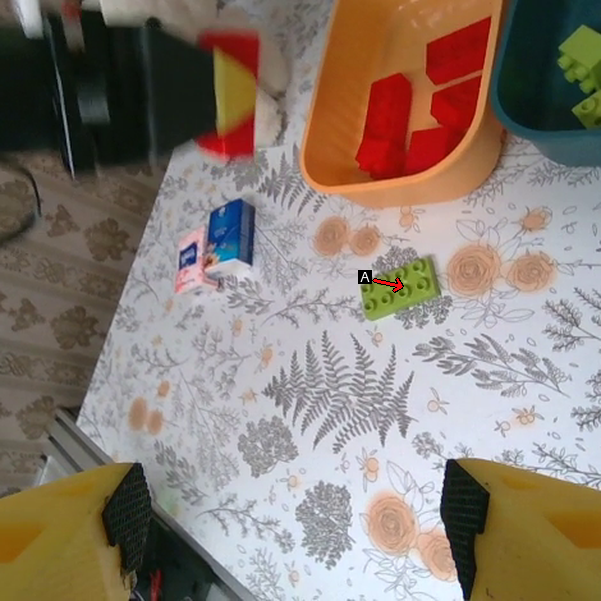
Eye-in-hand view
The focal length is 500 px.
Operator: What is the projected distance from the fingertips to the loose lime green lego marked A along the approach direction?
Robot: 28.8 centimetres
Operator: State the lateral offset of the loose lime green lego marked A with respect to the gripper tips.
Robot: right 8.8 centimetres
